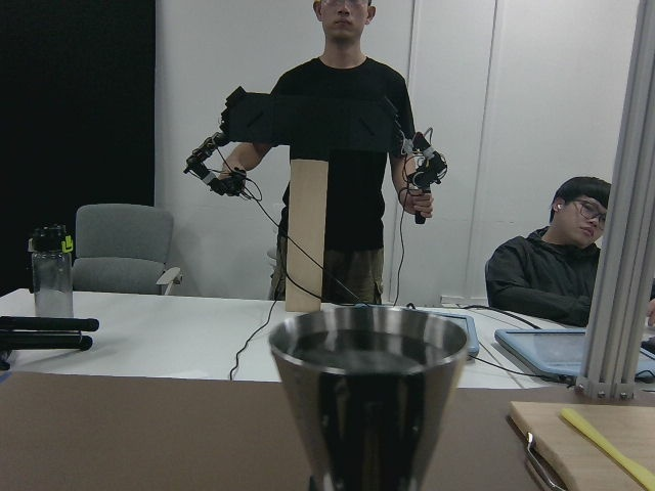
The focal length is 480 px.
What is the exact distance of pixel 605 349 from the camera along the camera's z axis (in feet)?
2.059

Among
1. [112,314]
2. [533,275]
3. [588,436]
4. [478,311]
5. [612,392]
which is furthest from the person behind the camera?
[533,275]

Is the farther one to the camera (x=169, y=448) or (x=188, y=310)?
(x=188, y=310)

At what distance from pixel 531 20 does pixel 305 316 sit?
8.749 feet

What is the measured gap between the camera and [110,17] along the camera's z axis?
7.113 feet

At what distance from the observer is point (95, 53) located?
2181mm

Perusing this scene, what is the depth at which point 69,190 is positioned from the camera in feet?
7.394

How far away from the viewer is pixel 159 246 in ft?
7.216

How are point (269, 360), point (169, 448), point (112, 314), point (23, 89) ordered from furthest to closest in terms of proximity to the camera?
point (23, 89), point (112, 314), point (269, 360), point (169, 448)

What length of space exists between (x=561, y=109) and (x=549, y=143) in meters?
0.185

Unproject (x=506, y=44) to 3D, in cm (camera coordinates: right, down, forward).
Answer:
(91.7, -105.1, 245.0)

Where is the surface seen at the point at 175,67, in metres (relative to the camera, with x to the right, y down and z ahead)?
(-0.749, -0.890, 2.335)

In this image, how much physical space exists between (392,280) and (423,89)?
102.4 centimetres

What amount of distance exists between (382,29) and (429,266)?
126.4cm

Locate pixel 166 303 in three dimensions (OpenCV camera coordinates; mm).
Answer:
(-423, 144, 1244)

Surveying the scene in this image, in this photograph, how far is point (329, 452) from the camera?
246 millimetres

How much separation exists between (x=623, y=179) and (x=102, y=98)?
7.346 ft

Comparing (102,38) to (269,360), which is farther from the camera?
(102,38)

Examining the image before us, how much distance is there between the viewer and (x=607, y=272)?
2.012 ft

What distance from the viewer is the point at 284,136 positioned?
116.7 centimetres

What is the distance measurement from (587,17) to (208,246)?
2.310 meters

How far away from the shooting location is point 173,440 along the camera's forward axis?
496 mm

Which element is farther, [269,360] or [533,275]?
[533,275]
